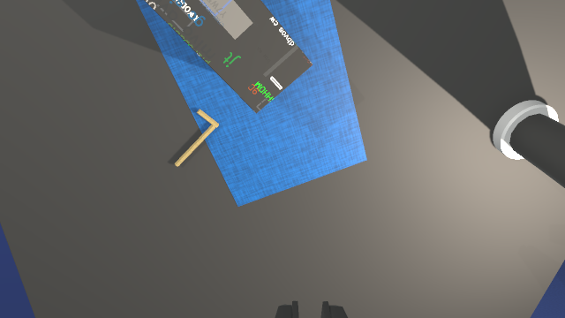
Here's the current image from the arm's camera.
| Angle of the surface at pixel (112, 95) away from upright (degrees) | 90 |
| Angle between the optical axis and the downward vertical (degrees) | 32 |
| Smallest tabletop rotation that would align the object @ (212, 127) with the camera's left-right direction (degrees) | 44 |
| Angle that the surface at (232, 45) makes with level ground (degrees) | 0 |
